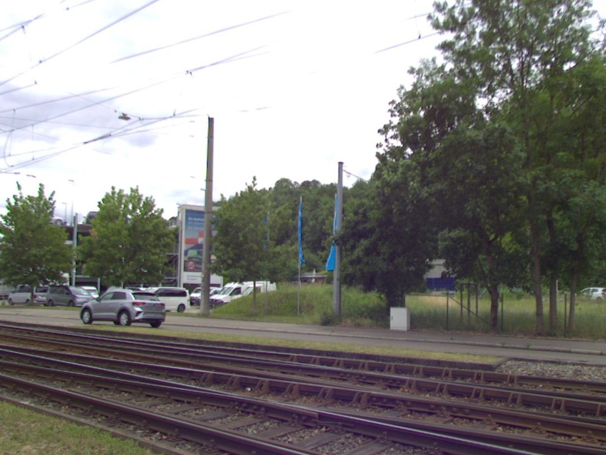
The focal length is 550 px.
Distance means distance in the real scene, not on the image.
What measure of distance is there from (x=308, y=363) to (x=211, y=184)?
21512 mm

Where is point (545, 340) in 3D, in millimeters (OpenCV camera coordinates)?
(8915, 4016, 19871)

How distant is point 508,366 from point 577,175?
9.07m

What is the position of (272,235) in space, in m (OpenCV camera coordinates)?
(-1.70, 0.45, 30.93)

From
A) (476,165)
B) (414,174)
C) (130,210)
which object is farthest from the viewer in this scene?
(130,210)

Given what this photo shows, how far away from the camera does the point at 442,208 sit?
64.0 ft

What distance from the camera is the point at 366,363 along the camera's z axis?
11360mm

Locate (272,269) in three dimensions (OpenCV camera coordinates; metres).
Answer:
(-1.65, 2.22, 29.74)

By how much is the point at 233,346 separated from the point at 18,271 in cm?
3595

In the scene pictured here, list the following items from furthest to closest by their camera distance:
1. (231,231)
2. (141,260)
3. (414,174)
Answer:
(141,260) > (231,231) > (414,174)

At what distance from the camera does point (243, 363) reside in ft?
37.5

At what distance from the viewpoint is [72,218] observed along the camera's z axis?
63.2 meters

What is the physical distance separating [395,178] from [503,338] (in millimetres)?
7332

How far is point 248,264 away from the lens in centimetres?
3150

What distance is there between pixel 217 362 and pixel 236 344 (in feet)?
9.35

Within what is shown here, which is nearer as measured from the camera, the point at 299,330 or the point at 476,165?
the point at 476,165

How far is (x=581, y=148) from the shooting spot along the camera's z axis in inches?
790

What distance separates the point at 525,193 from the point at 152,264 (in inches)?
984

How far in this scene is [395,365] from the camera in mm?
12070

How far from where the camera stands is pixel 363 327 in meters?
25.1

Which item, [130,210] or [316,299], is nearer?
[316,299]

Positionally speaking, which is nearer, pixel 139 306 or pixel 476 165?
pixel 476 165

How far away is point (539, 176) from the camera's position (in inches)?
733
